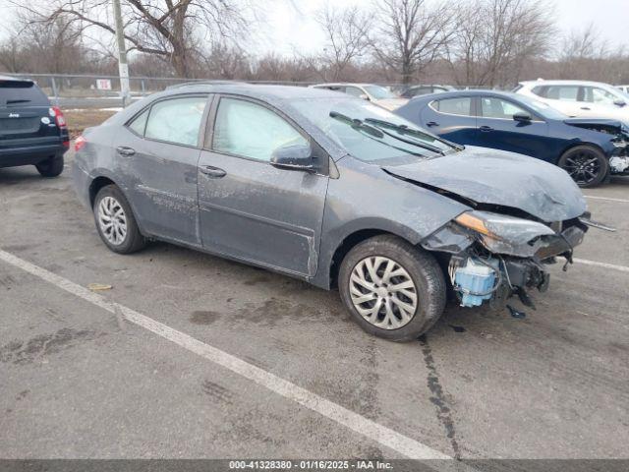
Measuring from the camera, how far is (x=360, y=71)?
1544 inches

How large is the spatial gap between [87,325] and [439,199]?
2.53 m

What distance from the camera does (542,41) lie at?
103ft

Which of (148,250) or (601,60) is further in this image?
(601,60)

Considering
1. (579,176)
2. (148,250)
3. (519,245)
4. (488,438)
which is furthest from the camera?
(579,176)

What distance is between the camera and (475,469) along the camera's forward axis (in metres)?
2.23

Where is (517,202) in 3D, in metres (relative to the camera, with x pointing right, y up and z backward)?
(1.29, 0.21, -3.11)

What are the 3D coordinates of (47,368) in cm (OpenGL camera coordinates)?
(-159, -79, -292)

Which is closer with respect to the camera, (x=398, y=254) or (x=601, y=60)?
(x=398, y=254)

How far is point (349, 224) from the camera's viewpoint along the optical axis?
10.6 feet

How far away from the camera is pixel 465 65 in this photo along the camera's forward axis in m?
32.9

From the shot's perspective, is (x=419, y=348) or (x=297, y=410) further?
(x=419, y=348)

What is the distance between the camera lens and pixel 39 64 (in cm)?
3081

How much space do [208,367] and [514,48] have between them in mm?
33433

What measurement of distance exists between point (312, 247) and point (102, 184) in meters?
2.56

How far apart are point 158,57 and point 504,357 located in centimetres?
2565

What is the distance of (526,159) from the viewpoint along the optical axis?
3.92 meters

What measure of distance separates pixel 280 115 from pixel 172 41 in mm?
21862

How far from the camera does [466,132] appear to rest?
8.41 metres

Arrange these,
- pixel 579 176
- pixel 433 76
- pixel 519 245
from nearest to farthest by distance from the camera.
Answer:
pixel 519 245 → pixel 579 176 → pixel 433 76

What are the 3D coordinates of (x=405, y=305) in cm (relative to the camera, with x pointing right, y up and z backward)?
(58, -44, -312)

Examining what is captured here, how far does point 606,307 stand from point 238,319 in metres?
2.81

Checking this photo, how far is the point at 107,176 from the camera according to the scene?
15.1ft
